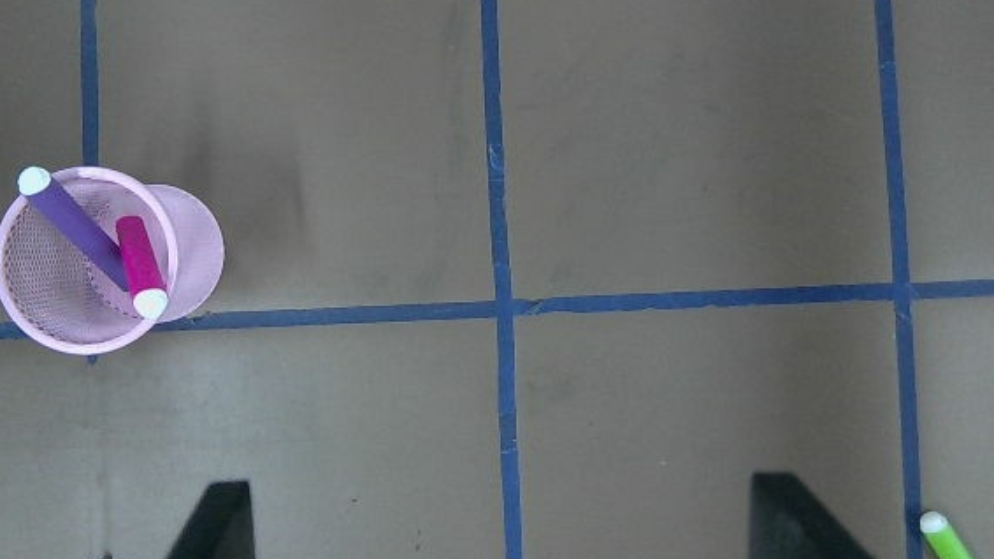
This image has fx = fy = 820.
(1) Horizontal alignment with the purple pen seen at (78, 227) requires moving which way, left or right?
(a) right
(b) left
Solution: (b) left
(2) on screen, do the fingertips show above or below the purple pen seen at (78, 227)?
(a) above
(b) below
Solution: (b) below
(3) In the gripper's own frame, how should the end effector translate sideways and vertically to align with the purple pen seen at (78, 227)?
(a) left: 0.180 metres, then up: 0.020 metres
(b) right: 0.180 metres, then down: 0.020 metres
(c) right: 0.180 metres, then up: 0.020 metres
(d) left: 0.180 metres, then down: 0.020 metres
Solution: (a) left: 0.180 metres, then up: 0.020 metres
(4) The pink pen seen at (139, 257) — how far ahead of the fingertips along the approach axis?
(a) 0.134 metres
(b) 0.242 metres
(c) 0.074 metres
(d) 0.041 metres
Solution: (b) 0.242 metres
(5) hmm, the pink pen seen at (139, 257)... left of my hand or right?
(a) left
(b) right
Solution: (a) left
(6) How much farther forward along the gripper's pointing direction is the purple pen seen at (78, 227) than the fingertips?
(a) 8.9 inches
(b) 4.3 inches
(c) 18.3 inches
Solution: (a) 8.9 inches
